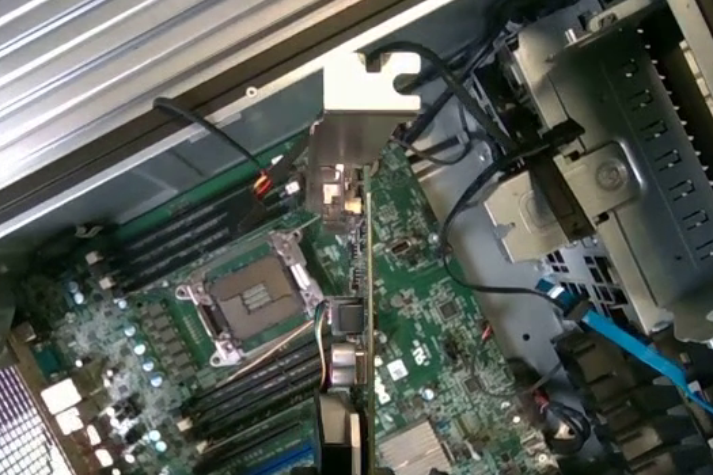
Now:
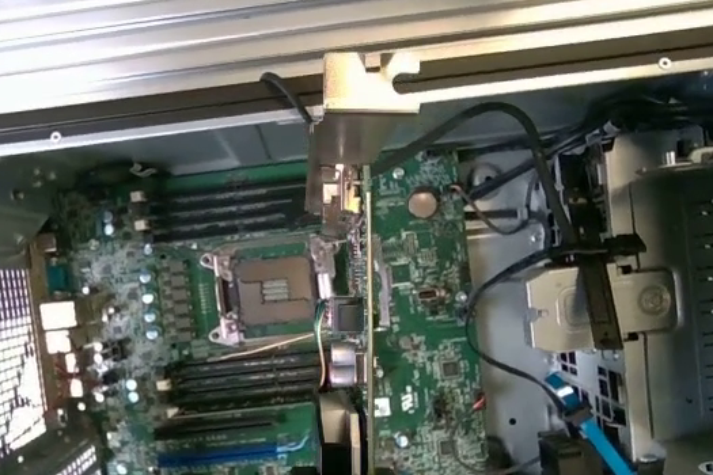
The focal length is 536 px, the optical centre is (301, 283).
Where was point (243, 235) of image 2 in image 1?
[207, 256]
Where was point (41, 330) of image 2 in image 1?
[50, 416]
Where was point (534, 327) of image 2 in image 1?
[507, 242]
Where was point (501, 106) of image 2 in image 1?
[398, 46]
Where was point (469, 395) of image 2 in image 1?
[475, 328]
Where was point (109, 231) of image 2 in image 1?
[80, 299]
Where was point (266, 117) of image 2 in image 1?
[173, 140]
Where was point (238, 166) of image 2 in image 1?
[177, 193]
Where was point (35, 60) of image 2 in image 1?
out of view
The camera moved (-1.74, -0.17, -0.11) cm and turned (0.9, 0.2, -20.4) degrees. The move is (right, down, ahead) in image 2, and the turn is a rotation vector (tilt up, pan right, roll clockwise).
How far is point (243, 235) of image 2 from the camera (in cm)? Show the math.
In image 1: (207, 256)
Lens distortion: small
Without the rotation = (207, 256) rotated by (-0.9, -0.2, 20.4) degrees = (219, 233)
Disparity in x = 219 - 243 = -24 px
Pixels from centre = 219 - 301 = -82 px
Depth = (focal length * move right - pixels from centre * move ahead) / disparity = (536 * (-1.74) - (-82) * (-0.11)) / (-24) = (-932.64 - 9.02) / (-24) = -941.66 / (-24) = 39.2 cm
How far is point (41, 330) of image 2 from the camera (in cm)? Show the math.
In image 1: (50, 416)
Lens distortion: small
Without the rotation = (50, 416) rotated by (-0.9, -0.2, 20.4) degrees = (15, 328)
Disparity in x = 15 - 41 = -26 px
Pixels from centre = 15 - 301 = -286 px
Depth = (focal length * move right - pixels from centre * move ahead) / disparity = (536 * (-1.74) - (-286) * (-0.11)) / (-26) = (-932.64 - 31.46) / (-26) = -964.1 / (-26) = 37.1 cm
